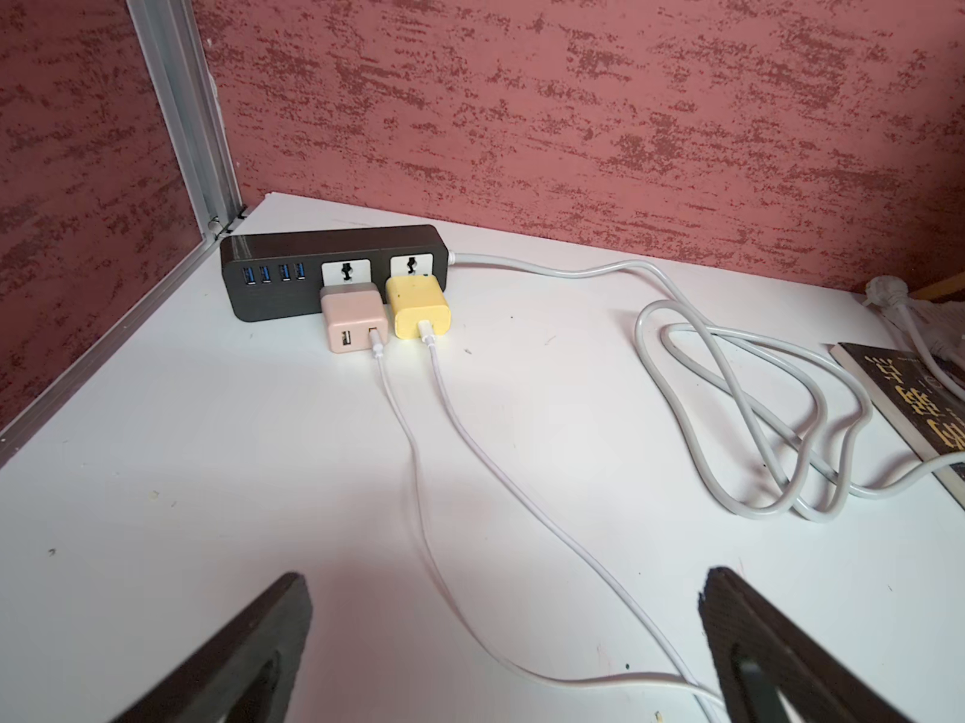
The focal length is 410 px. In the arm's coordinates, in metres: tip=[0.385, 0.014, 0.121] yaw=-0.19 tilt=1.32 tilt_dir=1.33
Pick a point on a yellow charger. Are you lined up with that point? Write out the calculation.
Yellow charger: at (415, 292)
Where the gripper would land if it went straight down: (455, 698)
Offset right in the image ≈ -0.055 m
Offset up in the image ≈ 0.227 m
Image right, in the arm's axes = (cos(yaw), sin(yaw)) = (cos(-0.19), sin(-0.19)) = (0.982, -0.189)
Image up, in the arm's axes = (-sin(yaw), cos(yaw)) = (0.189, 0.982)
Move = offset right × image right + offset up × image up = -0.055 × (0.982, -0.189) + 0.227 × (0.189, 0.982) = (-0.011, 0.233) m
Target = tip + move = (0.385, 0.014) + (-0.011, 0.233) = (0.374, 0.247) m
Length of the move = √((-0.011)² + 0.233²) = 0.233 m
Lined up (within 0.02 m)? 0.233 ≥ 0.02, so no
